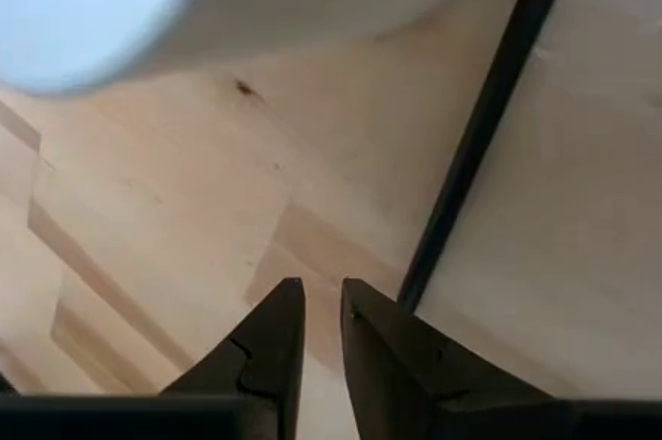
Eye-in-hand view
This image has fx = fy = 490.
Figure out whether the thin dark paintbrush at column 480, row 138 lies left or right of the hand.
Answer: Right.
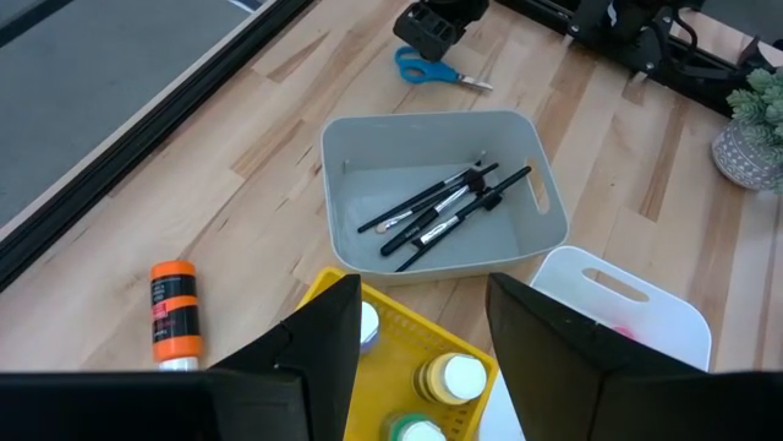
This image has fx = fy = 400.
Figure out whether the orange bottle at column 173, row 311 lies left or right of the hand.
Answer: Left.
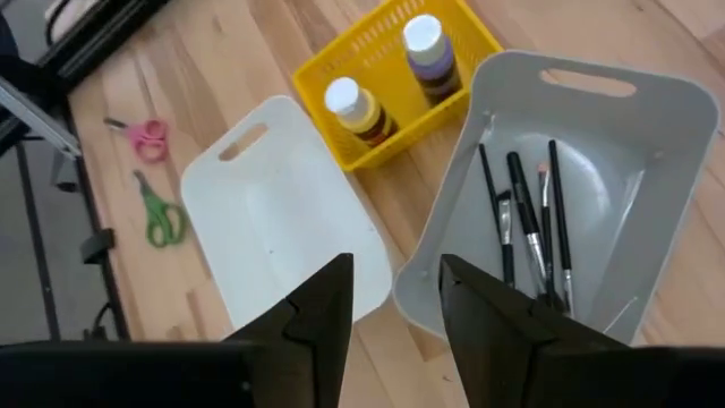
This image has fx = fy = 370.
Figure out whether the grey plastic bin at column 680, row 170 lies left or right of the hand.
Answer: Right.
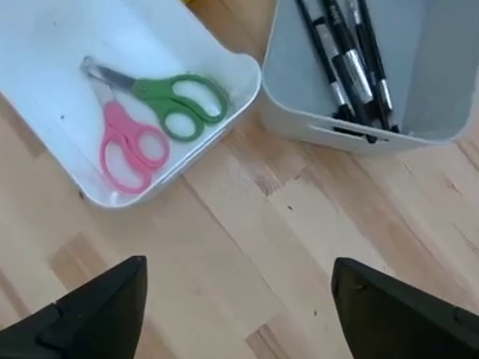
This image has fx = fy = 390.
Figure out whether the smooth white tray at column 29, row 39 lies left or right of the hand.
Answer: Left.
